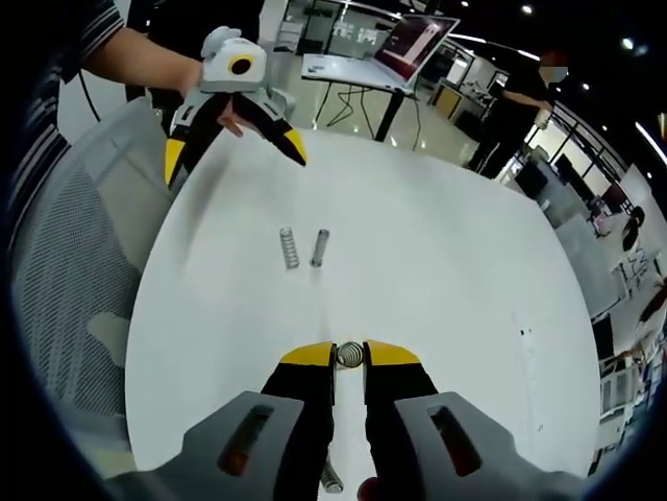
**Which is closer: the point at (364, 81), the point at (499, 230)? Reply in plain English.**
Measured from the camera, the closer of the point at (364, 81) and the point at (499, 230) is the point at (364, 81).

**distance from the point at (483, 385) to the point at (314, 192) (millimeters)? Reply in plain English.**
The point at (314, 192) lies at a distance from the point at (483, 385) of about 386 mm.

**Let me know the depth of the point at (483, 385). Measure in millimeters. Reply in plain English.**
The depth of the point at (483, 385) is 213 mm.

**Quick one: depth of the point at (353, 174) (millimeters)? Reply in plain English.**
Measured from the camera, the point at (353, 174) is 395 mm away.

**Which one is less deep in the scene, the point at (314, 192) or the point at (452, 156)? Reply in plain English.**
Comparing the point at (314, 192) and the point at (452, 156), the smaller distance from the camera belongs to the point at (314, 192).

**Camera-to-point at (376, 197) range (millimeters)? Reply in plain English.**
The point at (376, 197) is at a depth of 371 mm.

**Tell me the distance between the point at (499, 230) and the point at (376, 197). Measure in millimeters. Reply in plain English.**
The real-world distance between the point at (499, 230) and the point at (376, 197) is approximately 339 mm.

